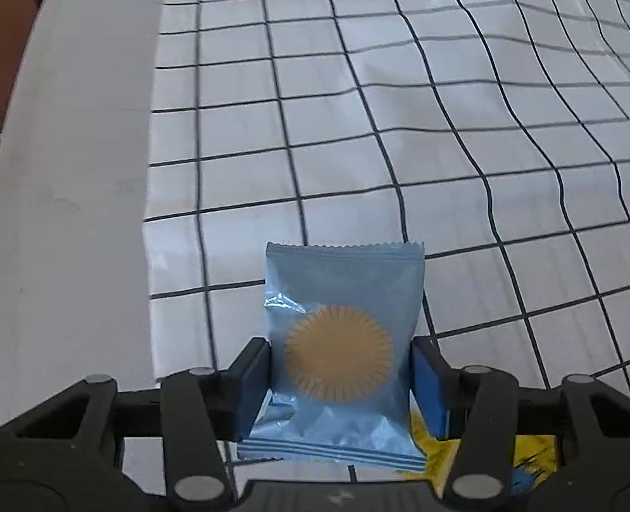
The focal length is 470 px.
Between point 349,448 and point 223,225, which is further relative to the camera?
point 223,225

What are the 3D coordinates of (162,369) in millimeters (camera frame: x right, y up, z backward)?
(-66, -49, -193)

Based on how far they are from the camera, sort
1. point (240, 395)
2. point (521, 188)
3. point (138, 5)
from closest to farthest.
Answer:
point (240, 395), point (521, 188), point (138, 5)

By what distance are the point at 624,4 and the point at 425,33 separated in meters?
0.26

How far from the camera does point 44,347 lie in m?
0.20

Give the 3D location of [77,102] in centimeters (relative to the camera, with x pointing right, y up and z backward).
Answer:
(-15.2, 9.5, -26.3)

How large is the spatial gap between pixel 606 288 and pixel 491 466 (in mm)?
199

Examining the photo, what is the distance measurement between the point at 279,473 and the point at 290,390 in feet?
0.17

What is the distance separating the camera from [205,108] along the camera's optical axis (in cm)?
25.8

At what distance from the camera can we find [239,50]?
28.3cm

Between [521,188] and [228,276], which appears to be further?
[521,188]

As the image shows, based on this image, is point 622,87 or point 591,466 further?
point 622,87

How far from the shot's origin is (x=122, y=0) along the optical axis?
315mm

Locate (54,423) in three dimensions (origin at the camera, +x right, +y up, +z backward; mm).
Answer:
(-52, -34, -80)

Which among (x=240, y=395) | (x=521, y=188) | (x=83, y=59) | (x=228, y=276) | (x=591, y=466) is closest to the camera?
(x=591, y=466)

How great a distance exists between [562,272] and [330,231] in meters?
0.12

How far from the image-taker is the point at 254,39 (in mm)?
288

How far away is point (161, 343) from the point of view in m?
0.20

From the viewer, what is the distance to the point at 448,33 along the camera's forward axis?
0.29 m

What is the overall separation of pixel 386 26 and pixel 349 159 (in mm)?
125

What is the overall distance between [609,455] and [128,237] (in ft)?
0.71

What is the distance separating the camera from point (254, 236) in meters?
0.22

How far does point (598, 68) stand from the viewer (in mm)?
297
